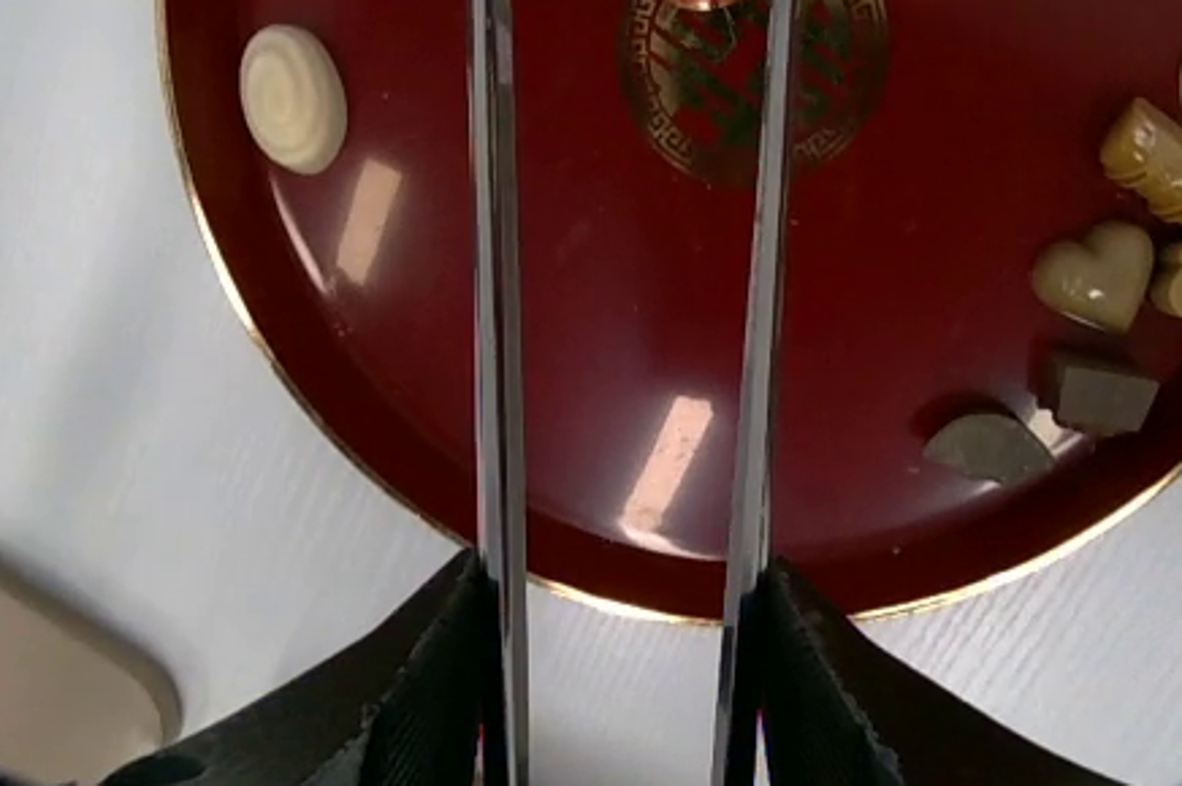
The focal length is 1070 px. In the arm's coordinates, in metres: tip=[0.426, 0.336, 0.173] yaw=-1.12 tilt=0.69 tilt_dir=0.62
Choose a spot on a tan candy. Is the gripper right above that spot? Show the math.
Tan candy: pixel (1153, 155)
Spot straight below the gripper: (704, 402)
Error right in the picture ≈ 0.107 m
Error up in the picture ≈ 0.064 m
Picture right, in the arm's axes = (cos(yaw), sin(yaw)) = (cos(-1.12), sin(-1.12)) = (0.436, -0.900)
Picture up, in the arm's axes = (-sin(yaw), cos(yaw)) = (0.900, 0.436)
Move = error right · picture right + error up · picture up = 0.107 · (0.436, -0.900) + 0.064 · (0.900, 0.436) = (0.104, -0.068) m
Goal = tip + move = (0.426, 0.336) + (0.104, -0.068) = (0.530, 0.268) m
Distance to move = √(0.104² + (-0.068)²) = 0.124 m
Lined up (within 0.02 m)? 0.124 ≥ 0.02, so no
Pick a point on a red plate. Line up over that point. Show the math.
Red plate: pixel (977, 47)
Spot straight below the gripper: (704, 402)
Error right in the picture ≈ 0.067 m
Error up in the picture ≈ 0.092 m
Picture right, in the arm's axes = (cos(yaw), sin(yaw)) = (cos(-1.12), sin(-1.12)) = (0.436, -0.900)
Picture up, in the arm's axes = (-sin(yaw), cos(yaw)) = (0.900, 0.436)
Move = error right · picture right + error up · picture up = 0.067 · (0.436, -0.900) + 0.092 · (0.900, 0.436) = (0.112, -0.020) m
Goal = tip + move = (0.426, 0.336) + (0.112, -0.020) = (0.538, 0.316) m
Distance to move = √(0.112² + (-0.020)²) = 0.114 m
Lined up before the move (within 0.02 m)? 0.114 ≥ 0.02, so no
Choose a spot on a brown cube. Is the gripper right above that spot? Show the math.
Brown cube: pixel (1099, 399)
Spot straight below the gripper: (704, 402)
Error right in the picture ≈ 0.100 m
Error up in the picture ≈ 0.006 m
Picture right, in the arm's axes = (cos(yaw), sin(yaw)) = (cos(-1.12), sin(-1.12)) = (0.436, -0.900)
Picture up, in the arm's axes = (-sin(yaw), cos(yaw)) = (0.900, 0.436)
Move = error right · picture right + error up · picture up = 0.100 · (0.436, -0.900) + 0.006 · (0.900, 0.436) = (0.049, -0.087) m
Goal = tip + move = (0.426, 0.336) + (0.049, -0.087) = (0.475, 0.249) m
Distance to move = √(0.049² + (-0.087)²) = 0.100 m
Lined up (within 0.02 m)? 0.100 ≥ 0.02, so no
